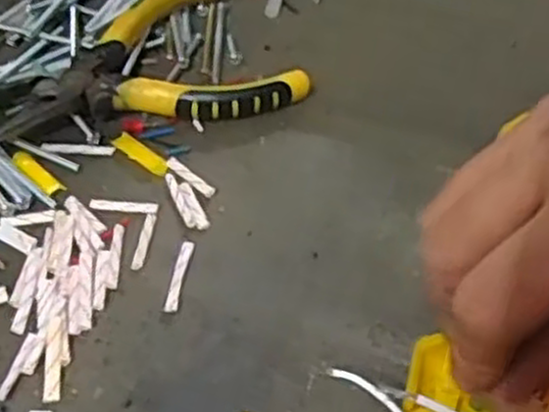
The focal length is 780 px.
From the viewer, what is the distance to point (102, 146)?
343mm

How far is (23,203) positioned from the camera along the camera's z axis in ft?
1.042

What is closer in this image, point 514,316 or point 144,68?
point 514,316

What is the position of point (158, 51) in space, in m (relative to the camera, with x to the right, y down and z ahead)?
(-0.058, -0.078, 0.392)

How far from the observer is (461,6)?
0.416m

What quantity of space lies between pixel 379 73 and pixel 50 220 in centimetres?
17.2

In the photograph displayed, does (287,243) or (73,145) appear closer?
(287,243)

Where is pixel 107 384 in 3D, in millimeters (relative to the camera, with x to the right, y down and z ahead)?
(-57, 61, 264)

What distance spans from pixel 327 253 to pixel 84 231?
96 mm

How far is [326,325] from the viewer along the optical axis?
0.278 meters

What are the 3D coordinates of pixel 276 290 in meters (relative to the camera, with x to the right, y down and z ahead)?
(0.001, 0.031, 0.289)

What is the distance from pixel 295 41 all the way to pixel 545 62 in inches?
4.83

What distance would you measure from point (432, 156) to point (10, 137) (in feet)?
0.602

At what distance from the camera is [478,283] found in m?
0.197

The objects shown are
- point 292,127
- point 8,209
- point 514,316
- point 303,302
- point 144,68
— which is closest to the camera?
point 514,316

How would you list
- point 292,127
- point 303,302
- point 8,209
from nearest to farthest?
1. point 303,302
2. point 8,209
3. point 292,127

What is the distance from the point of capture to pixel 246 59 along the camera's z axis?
0.389m

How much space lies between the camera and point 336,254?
0.979 ft

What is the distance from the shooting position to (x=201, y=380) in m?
0.264

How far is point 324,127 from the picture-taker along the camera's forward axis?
350 millimetres

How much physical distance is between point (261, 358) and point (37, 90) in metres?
0.167

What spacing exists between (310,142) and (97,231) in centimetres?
10.0

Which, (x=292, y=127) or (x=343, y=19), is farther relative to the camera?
(x=343, y=19)
